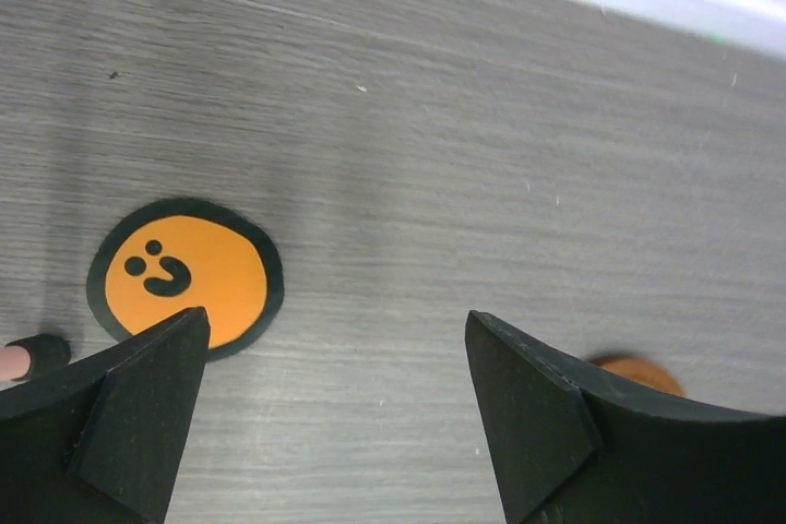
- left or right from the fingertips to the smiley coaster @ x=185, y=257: left
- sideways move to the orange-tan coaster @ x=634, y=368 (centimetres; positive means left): -18.1
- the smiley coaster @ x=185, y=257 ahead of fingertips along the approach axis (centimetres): 6.8
